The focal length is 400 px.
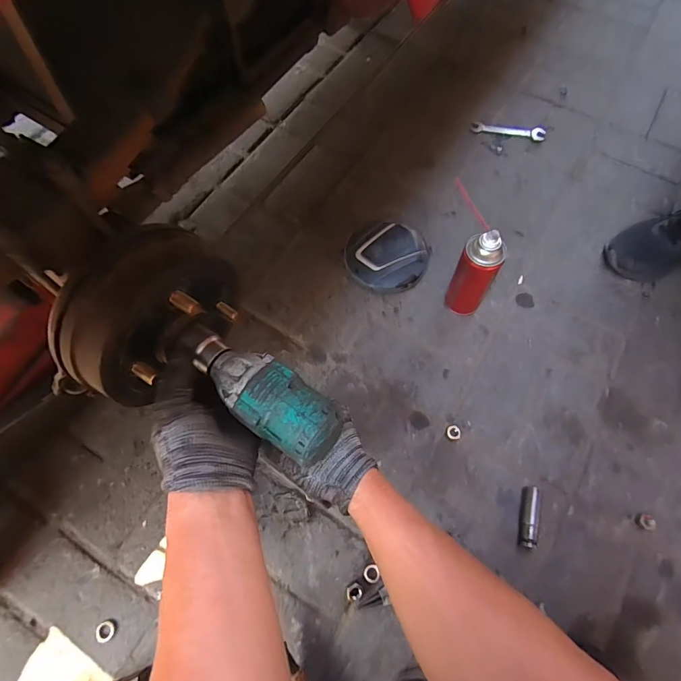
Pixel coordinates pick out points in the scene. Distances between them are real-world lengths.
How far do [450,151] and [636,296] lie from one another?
0.451 meters

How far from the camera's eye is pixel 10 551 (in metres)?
0.524

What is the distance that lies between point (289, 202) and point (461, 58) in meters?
0.581

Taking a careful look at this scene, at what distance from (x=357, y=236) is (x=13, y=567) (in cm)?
69.0

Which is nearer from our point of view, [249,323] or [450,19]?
[249,323]

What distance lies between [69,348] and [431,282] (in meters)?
0.560

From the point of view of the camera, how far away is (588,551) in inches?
21.21

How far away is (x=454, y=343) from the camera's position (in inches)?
25.97

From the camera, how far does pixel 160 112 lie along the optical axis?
1.225ft

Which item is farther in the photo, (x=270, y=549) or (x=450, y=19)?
(x=450, y=19)

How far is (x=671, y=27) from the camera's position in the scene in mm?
1039

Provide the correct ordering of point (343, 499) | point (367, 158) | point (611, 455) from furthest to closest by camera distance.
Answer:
point (367, 158), point (611, 455), point (343, 499)

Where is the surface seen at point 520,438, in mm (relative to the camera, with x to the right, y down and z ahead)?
(271, 147, 593)

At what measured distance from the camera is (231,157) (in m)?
0.814

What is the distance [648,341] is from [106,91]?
822 millimetres

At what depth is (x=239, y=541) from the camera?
28.1cm

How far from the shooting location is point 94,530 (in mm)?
539

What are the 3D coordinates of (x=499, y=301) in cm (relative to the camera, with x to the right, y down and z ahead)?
(28.2, -7.0, 69.9)

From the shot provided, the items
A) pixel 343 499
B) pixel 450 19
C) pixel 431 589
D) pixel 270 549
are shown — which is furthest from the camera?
pixel 450 19

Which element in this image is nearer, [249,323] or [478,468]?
[478,468]

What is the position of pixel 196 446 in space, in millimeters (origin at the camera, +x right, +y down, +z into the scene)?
(-108, 79, 295)

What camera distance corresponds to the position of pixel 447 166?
0.807 metres

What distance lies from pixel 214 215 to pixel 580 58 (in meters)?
0.934
